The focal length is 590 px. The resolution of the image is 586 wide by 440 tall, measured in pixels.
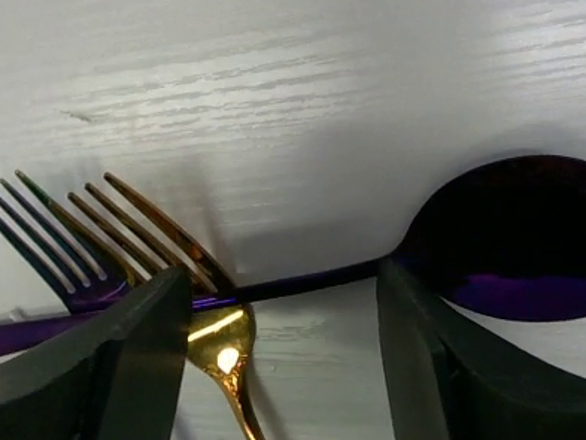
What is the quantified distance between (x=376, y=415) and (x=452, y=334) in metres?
0.079

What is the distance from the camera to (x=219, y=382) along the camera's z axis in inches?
6.74

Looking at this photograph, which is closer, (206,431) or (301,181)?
(301,181)

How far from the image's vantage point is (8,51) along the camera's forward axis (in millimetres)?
165

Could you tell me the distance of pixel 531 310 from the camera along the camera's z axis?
139 millimetres

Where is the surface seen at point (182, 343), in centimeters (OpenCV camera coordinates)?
(-2.6, 2.9, 14.2)

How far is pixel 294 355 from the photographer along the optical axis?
6.58 inches

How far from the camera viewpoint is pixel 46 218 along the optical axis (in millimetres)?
175

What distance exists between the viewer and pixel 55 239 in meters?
0.174

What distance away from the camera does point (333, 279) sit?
15.7cm

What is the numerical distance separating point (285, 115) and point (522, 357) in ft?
0.287

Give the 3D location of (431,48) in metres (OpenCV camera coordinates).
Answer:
(0.033, -0.041, 0.139)

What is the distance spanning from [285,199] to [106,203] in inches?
2.05

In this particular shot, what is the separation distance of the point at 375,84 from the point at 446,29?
2.1 centimetres

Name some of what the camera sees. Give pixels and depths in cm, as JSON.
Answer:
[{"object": "gold fork", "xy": [215, 345], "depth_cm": 16.8}, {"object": "glossy purple metal spoon", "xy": [525, 233], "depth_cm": 13.5}]

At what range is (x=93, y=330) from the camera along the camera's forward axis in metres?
0.101

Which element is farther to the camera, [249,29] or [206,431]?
[206,431]

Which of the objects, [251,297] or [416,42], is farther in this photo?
[251,297]
